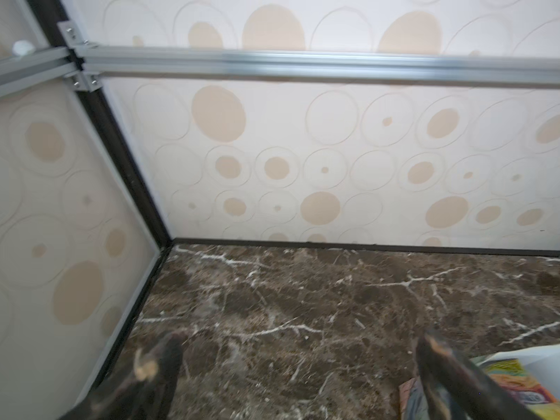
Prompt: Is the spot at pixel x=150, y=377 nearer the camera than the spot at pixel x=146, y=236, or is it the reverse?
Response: the spot at pixel x=150, y=377

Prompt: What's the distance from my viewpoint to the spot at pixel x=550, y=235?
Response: 59.9 cm

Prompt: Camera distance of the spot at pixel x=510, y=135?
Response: 44.8 cm

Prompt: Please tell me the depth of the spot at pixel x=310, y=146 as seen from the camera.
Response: 50.2 cm

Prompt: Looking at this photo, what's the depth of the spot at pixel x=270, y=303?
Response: 53.3 cm

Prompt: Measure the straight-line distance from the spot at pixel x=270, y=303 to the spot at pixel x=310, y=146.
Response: 33.9 cm

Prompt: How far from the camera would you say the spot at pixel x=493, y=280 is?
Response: 55.1 cm

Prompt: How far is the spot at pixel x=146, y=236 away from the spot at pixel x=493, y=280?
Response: 90.2 cm

